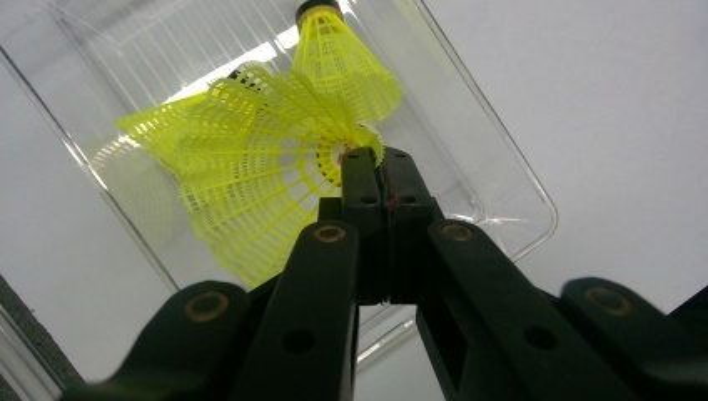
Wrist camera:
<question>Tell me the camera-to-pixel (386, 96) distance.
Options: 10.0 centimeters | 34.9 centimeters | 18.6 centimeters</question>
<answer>18.6 centimeters</answer>
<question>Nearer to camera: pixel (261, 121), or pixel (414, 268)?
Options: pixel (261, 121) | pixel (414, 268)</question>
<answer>pixel (414, 268)</answer>
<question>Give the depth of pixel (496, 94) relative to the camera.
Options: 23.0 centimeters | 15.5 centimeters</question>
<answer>23.0 centimeters</answer>
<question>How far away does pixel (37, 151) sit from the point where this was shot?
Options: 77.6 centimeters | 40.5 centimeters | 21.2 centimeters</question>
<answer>21.2 centimeters</answer>
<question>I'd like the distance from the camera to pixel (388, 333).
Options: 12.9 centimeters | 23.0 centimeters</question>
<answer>23.0 centimeters</answer>
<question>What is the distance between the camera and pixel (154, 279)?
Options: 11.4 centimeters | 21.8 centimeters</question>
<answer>21.8 centimeters</answer>
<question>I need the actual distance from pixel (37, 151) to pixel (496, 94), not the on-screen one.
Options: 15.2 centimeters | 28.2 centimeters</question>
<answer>28.2 centimeters</answer>
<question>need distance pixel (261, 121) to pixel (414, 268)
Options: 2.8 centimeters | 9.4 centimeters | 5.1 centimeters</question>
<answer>9.4 centimeters</answer>
